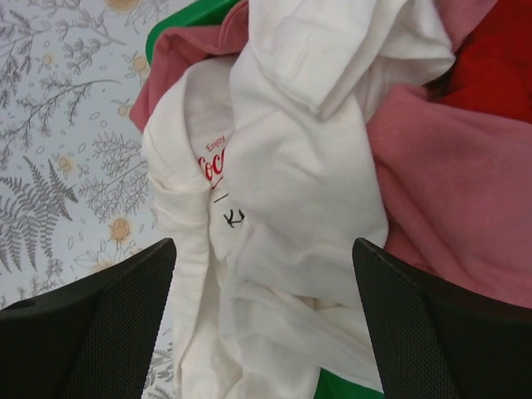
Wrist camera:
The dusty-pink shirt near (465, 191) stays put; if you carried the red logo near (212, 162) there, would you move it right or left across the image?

right

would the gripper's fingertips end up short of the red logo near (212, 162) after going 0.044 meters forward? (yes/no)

yes

